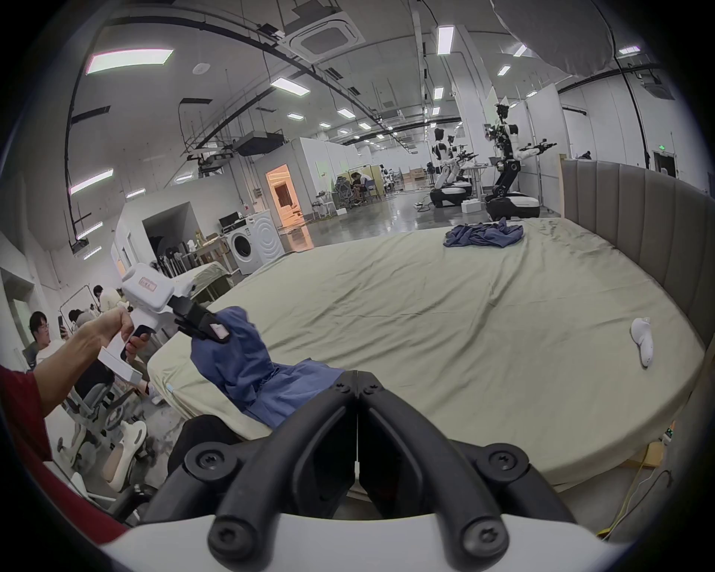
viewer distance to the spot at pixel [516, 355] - 0.30 m
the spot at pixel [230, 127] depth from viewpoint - 5.14 m
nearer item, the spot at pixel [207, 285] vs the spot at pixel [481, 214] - the spot at pixel [207, 285]
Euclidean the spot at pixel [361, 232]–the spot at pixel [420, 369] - 3.42 m
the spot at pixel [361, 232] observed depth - 3.59 m
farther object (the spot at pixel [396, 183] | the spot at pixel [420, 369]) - the spot at pixel [396, 183]
